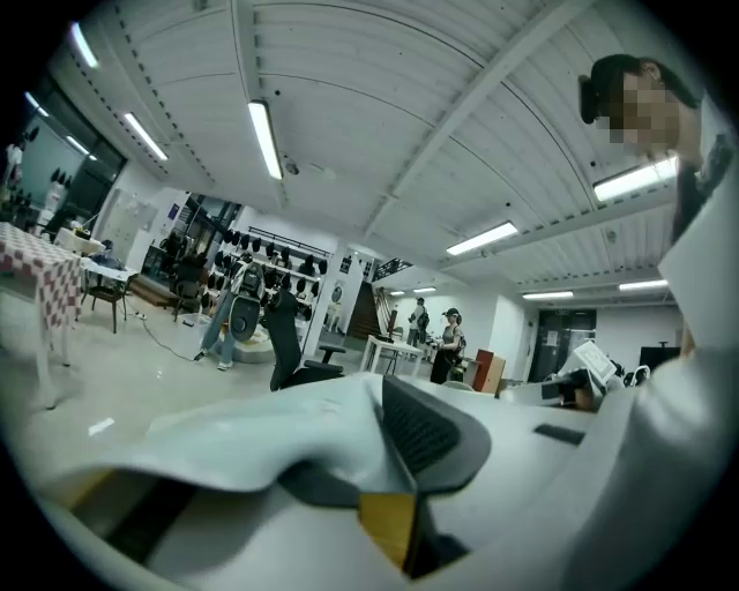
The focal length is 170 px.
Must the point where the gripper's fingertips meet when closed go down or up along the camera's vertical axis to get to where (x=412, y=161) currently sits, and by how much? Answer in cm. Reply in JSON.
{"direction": "up", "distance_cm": 155.2}

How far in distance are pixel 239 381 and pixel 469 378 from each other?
13.847 ft

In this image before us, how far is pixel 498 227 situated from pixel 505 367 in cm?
378.8

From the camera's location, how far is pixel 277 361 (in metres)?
1.056

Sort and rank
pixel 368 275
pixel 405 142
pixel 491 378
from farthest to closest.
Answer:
pixel 368 275
pixel 491 378
pixel 405 142

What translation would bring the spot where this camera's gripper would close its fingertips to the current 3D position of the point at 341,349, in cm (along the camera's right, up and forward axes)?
(-28.4, -47.7, 148.0)

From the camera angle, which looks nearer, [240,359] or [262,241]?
[240,359]

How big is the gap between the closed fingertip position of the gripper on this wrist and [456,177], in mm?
2418

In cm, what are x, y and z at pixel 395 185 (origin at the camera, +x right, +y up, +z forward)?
(34.4, 148.6, 215.2)

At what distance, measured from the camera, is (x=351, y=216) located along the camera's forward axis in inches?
132.96

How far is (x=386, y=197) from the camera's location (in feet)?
8.293

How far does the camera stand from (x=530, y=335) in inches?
154.80

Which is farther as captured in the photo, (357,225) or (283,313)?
(357,225)

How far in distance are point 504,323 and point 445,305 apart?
176.6 cm

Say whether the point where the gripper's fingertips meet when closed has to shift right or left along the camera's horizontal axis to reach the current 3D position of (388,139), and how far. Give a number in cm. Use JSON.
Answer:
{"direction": "right", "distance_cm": 19.0}

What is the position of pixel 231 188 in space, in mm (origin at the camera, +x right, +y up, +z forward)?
(-3127, 2362, 2944)

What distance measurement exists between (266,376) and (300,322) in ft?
3.789

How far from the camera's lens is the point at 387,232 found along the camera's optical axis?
361.2 cm

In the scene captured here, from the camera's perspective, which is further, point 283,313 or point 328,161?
point 328,161

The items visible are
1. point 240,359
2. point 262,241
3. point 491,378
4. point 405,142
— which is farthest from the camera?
point 491,378

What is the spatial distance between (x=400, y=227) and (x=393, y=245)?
0.653 metres

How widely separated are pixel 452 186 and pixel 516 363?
479.8 cm

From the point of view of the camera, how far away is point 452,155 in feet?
4.862

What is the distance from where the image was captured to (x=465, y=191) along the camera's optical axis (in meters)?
1.894

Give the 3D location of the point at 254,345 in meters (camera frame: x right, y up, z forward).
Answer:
(-1.626, -0.739, 2.129)

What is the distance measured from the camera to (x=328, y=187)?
2.626m

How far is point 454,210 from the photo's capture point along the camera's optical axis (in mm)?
2337
